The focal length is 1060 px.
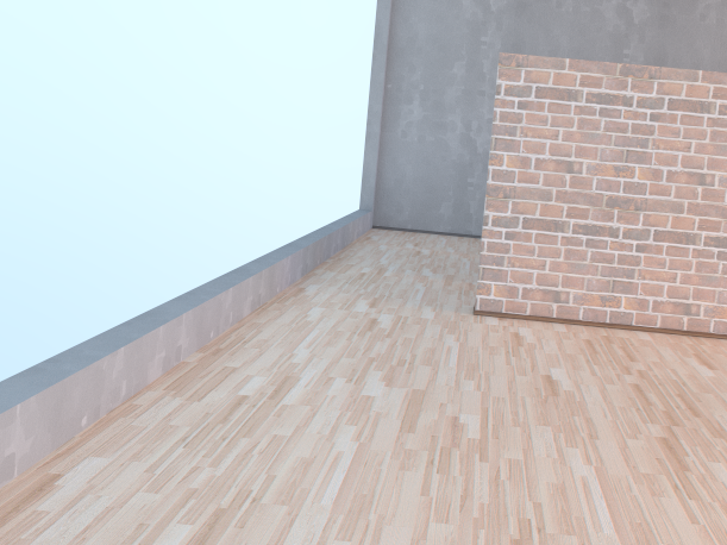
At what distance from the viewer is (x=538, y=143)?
13.6 feet

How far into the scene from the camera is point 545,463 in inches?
90.9

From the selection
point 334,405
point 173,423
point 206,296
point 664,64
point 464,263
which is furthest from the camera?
point 664,64

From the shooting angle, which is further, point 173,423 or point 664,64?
point 664,64

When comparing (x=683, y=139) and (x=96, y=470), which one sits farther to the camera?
(x=683, y=139)

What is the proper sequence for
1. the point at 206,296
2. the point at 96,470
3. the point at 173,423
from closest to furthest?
1. the point at 96,470
2. the point at 173,423
3. the point at 206,296

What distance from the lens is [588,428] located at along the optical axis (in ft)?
8.61

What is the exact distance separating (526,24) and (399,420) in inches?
222

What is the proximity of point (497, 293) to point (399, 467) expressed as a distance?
2109 millimetres

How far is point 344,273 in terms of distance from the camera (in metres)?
5.23

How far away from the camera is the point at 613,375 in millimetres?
3292

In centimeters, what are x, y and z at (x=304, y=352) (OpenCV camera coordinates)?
(-18, 25, 327)

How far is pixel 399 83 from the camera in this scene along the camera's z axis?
7.80 metres

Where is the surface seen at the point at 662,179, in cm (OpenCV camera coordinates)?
(119, -37, 411)

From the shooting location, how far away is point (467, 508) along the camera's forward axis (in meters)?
1.99

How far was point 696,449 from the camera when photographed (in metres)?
2.51

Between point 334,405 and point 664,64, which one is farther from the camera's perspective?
point 664,64

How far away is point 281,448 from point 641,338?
7.02ft

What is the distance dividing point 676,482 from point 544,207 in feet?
6.79

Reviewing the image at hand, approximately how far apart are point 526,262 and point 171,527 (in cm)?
264

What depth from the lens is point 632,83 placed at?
4.08m

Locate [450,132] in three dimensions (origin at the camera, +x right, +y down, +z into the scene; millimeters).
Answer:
(647, -1041, 7802)

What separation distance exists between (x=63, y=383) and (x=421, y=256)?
423 centimetres
